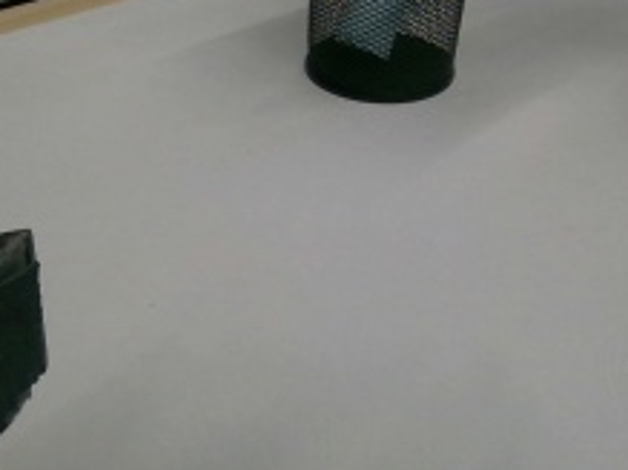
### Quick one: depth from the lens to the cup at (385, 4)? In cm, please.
~29.0 cm

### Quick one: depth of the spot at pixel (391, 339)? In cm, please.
~20.3 cm

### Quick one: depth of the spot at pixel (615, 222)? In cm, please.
~25.5 cm

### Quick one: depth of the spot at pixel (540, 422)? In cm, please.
~18.2 cm

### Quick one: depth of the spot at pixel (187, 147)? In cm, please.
~28.3 cm

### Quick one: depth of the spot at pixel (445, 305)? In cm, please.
~21.5 cm

